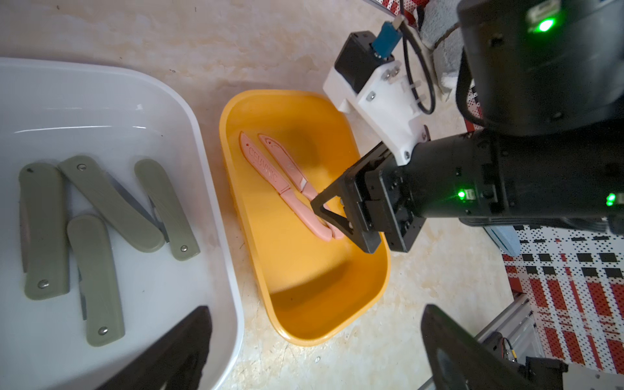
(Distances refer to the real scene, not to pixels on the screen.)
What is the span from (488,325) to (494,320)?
0.097 ft

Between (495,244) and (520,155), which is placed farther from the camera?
(495,244)

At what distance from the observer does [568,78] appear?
0.084 m

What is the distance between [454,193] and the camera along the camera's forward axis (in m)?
0.145

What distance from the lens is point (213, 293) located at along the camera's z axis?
8.73 inches

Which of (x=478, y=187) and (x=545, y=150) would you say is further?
(x=478, y=187)

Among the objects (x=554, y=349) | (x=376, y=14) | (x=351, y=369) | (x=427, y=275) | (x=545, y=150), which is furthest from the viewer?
(x=554, y=349)

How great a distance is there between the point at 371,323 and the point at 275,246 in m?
0.179

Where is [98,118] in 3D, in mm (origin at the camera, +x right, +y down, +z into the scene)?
(-196, -63, 198)

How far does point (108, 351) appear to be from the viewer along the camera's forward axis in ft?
0.582

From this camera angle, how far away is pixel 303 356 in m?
0.256

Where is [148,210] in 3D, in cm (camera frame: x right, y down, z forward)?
(-15.8, 1.6, 20.8)

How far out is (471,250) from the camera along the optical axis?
49.6cm

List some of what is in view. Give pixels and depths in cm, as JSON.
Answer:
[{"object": "white box", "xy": [101, 101], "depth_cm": 18.5}]

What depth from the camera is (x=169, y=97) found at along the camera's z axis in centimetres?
18.7

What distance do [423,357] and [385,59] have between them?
1.345 ft

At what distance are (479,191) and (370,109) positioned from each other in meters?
0.089

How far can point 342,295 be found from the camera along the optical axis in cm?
27.1
